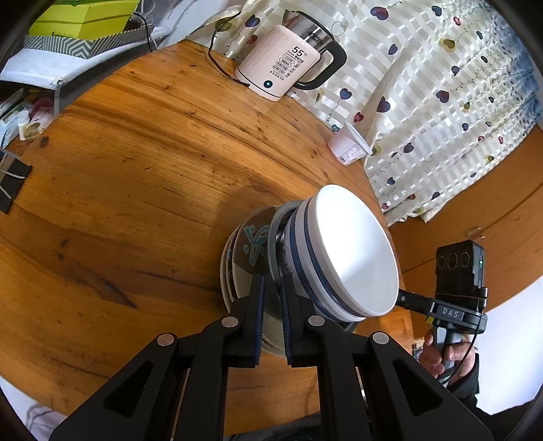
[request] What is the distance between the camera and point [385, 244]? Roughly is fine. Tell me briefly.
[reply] Estimated at 181 mm.
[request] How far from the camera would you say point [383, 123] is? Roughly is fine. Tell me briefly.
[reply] It's 611 mm away.
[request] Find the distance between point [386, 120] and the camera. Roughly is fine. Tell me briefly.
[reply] Roughly 599 mm from the viewpoint.
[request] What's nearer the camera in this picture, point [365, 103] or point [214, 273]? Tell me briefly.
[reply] Point [214, 273] is nearer the lens.
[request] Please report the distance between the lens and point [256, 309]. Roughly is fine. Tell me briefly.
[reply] 85 mm from the camera.
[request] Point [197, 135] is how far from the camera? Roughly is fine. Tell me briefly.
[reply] Somewhere near 234 mm.
